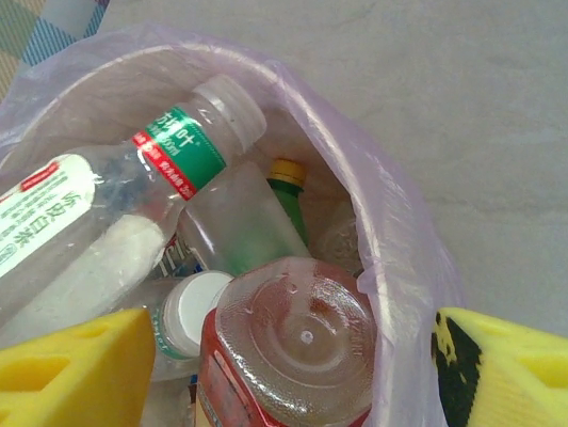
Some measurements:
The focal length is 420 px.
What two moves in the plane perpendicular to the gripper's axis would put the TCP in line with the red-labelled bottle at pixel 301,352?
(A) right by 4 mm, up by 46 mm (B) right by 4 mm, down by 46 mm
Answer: B
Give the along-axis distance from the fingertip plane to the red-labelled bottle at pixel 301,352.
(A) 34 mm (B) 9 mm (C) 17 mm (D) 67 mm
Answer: A
